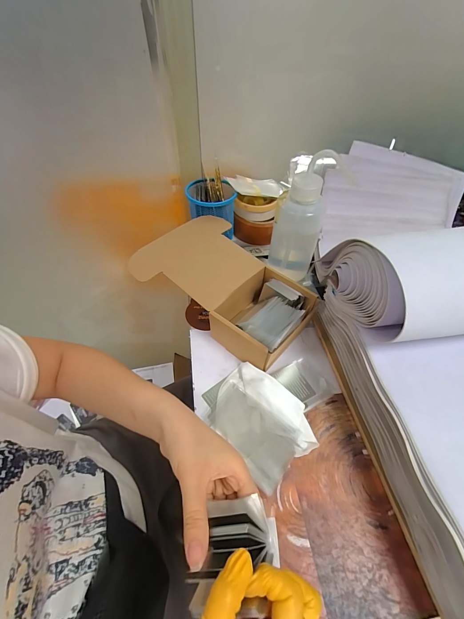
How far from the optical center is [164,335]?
1014mm

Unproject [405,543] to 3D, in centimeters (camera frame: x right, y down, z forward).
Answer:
(16.7, 22.4, 26.4)

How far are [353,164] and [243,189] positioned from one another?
7.81 inches

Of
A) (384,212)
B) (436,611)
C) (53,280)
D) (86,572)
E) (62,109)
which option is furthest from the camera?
(53,280)

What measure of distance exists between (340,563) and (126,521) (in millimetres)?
277

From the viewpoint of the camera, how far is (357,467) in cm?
30.6

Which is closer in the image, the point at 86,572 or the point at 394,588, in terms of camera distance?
the point at 394,588

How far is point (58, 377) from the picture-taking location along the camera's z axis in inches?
13.72

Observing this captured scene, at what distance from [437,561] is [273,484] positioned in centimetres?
14.3

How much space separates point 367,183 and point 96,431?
2.222 feet

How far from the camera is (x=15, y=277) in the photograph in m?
1.081

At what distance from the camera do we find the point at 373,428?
0.298 m

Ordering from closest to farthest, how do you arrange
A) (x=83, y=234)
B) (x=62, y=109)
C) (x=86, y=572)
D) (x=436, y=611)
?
(x=436, y=611) → (x=86, y=572) → (x=62, y=109) → (x=83, y=234)

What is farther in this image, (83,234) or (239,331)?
(83,234)

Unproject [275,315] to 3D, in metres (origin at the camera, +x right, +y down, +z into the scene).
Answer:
(0.054, 0.007, 0.338)

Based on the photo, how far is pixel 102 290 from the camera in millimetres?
1118

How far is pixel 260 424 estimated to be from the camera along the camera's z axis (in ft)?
1.032

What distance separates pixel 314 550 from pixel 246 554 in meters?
0.104

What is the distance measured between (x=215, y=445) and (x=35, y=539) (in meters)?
0.174

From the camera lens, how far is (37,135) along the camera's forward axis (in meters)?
0.774

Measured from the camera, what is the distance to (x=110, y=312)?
3.667ft

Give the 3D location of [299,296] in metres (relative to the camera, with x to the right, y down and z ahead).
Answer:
(0.099, -0.019, 0.404)

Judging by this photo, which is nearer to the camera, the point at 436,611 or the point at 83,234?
the point at 436,611
